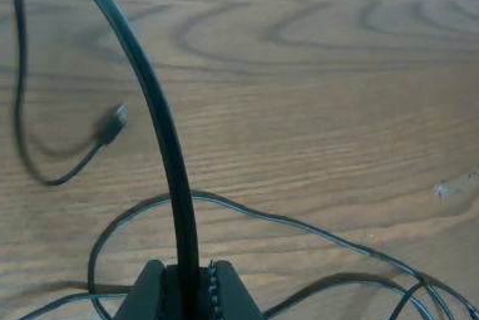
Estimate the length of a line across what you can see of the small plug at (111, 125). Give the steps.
Actual span ≈ 4.0 cm
Edge pixels: (97, 142), (126, 108)
Span in the image = √((126 - 97)² + (142 - 108)²) = 45 px
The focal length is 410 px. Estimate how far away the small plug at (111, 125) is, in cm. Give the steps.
Distance from the camera = focal length · actual span / span in the image = 410 · 4.0 / 45 = 36.4 cm
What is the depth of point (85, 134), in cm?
35.4
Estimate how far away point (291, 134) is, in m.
0.415
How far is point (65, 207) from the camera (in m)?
0.330
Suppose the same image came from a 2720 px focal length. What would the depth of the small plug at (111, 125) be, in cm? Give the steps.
Distance from the camera = focal length · actual span / span in the image = 2720 · 4.0 / 45 = 241.8 cm
